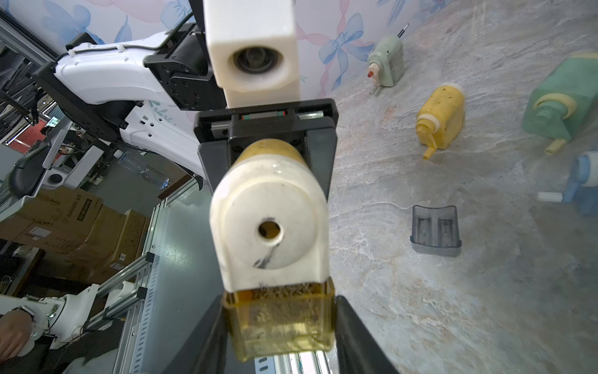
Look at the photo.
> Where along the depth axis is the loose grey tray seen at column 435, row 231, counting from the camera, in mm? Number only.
319
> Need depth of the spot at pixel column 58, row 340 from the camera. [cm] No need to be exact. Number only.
67
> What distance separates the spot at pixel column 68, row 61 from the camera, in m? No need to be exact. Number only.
0.27
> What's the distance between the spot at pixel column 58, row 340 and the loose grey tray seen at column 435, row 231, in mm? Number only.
1100
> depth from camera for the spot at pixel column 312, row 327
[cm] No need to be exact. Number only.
8
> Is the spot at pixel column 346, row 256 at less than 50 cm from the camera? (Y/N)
Y
